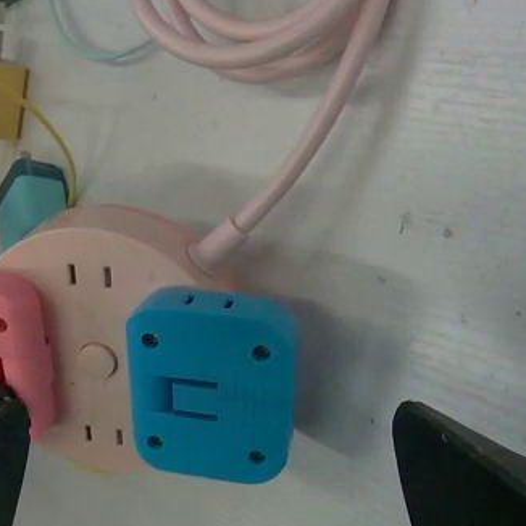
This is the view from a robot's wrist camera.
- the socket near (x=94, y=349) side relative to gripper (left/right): left
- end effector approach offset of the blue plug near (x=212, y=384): 4 cm
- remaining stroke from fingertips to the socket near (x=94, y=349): 6 cm
